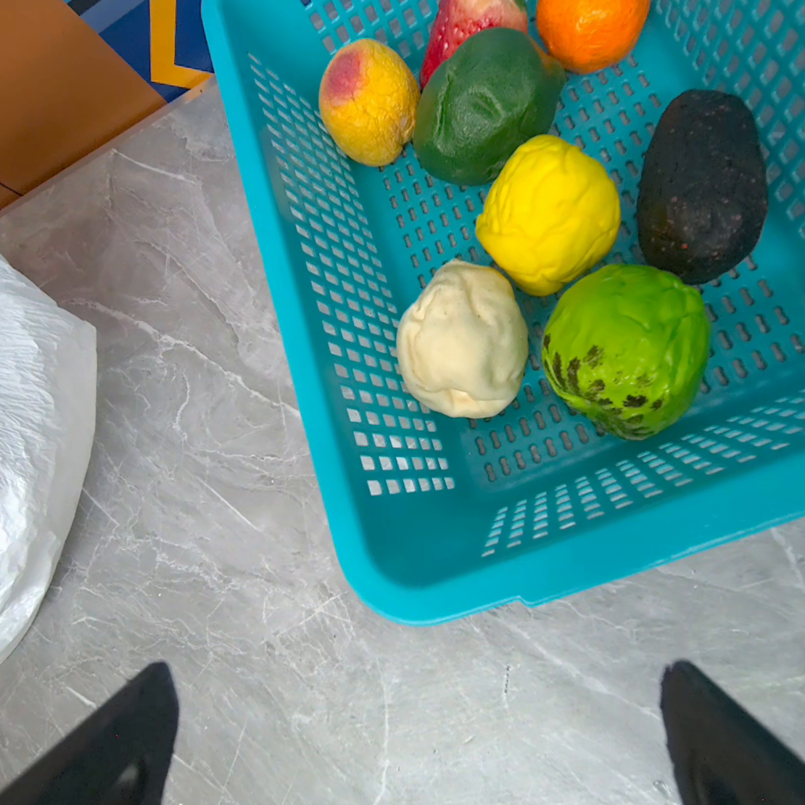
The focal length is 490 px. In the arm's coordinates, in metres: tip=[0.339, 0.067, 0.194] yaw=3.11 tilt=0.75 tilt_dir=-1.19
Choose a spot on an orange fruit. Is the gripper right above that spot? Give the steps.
Orange fruit: at (590, 21)
Spot straight below the gripper: (540, 588)
Offset right in the picture ≈ 0.043 m
Offset up in the picture ≈ 0.285 m
Picture right, in the arm's axes = (cos(yaw), sin(yaw)) = (cos(3.11), sin(3.11)) = (-1.000, 0.032)
Picture up, in the arm's axes = (-sin(yaw), cos(yaw)) = (-0.032, -1.000)
Move = offset right × picture right + offset up × picture up = 0.043 × (-1.000, 0.032) + 0.285 × (-0.032, -1.000) = (-0.052, -0.284) m
New position = tip + move = (0.339, 0.067) + (-0.052, -0.284) = (0.287, -0.217) m
Distance to move = √((-0.052)² + (-0.284)²) = 0.289 m
Lined up (within 0.02 m)? 0.289 ≥ 0.02, so no
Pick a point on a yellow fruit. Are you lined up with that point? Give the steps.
Yellow fruit: at (552, 217)
Spot straight below the gripper: (540, 588)
Offset right in the picture ≈ 0.020 m
Offset up in the picture ≈ 0.161 m
Picture right, in the arm's axes = (cos(yaw), sin(yaw)) = (cos(3.11), sin(3.11)) = (-1.000, 0.032)
Picture up, in the arm's axes = (-sin(yaw), cos(yaw)) = (-0.032, -1.000)
Move = offset right × picture right + offset up × picture up = 0.020 × (-1.000, 0.032) + 0.161 × (-0.032, -1.000) = (-0.025, -0.160) m
New position = tip + move = (0.339, 0.067) + (-0.025, -0.160) = (0.314, -0.093) m
Distance to move = √((-0.025)² + (-0.160)²) = 0.162 m
Lined up (within 0.02 m)? 0.162 ≥ 0.02, so no
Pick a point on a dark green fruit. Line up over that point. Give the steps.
Dark green fruit: at (702, 196)
Spot straight below the gripper: (540, 588)
Offset right in the picture ≈ 0.083 m
Offset up in the picture ≈ 0.164 m
Picture right, in the arm's axes = (cos(yaw), sin(yaw)) = (cos(3.11), sin(3.11)) = (-1.000, 0.032)
Picture up, in the arm's axes = (-sin(yaw), cos(yaw)) = (-0.032, -1.000)
Move = offset right × picture right + offset up × picture up = 0.083 × (-1.000, 0.032) + 0.164 × (-0.032, -1.000) = (-0.088, -0.161) m
New position = tip + move = (0.339, 0.067) + (-0.088, -0.161) = (0.251, -0.094) m
Distance to move = √((-0.088)² + (-0.161)²) = 0.183 m
Lined up to begin with (within 0.02 m)? 0.183 ≥ 0.02, so no
